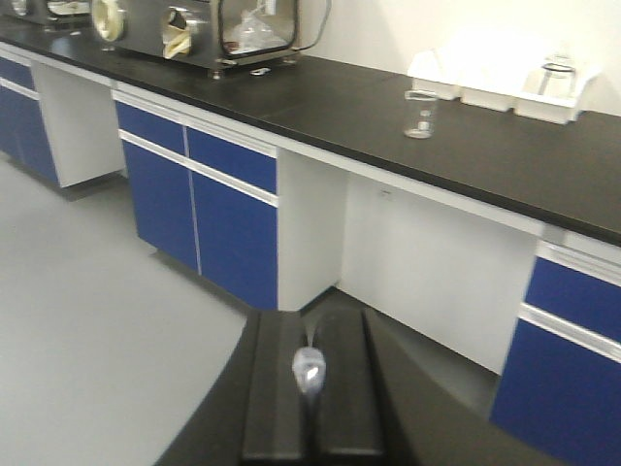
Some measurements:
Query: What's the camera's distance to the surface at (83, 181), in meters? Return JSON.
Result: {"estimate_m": 2.54}
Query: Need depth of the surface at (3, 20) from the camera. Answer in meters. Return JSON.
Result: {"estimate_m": 2.41}
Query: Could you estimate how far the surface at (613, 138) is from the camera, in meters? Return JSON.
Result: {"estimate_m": 1.16}
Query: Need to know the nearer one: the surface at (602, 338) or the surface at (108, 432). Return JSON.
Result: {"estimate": "surface at (602, 338)"}
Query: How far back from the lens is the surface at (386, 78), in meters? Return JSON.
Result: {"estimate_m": 1.65}
